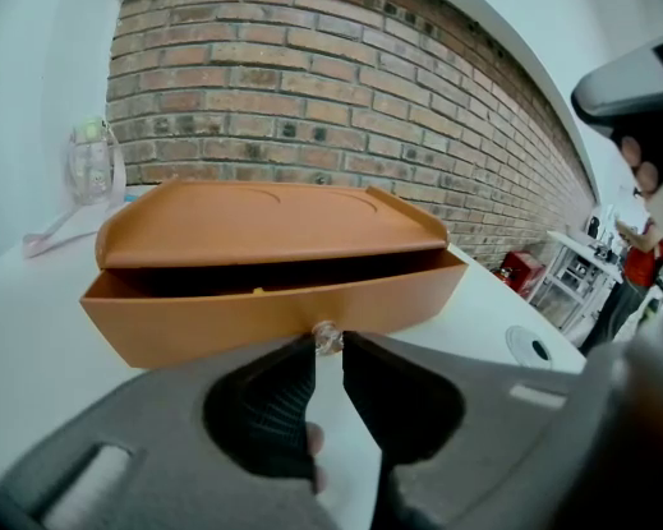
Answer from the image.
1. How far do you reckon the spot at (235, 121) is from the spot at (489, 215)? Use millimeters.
Straight line: 1090 mm.
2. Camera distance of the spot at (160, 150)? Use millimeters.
327 mm, roughly.
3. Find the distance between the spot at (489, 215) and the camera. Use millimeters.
Its depth is about 765 mm.
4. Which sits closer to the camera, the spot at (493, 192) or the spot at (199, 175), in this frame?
The spot at (199, 175), it seems.
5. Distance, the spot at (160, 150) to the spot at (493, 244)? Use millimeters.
I get 1480 mm.
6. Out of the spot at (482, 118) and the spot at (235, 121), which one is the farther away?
I'd go with the spot at (482, 118).
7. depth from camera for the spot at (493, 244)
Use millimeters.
Close to 908 mm.
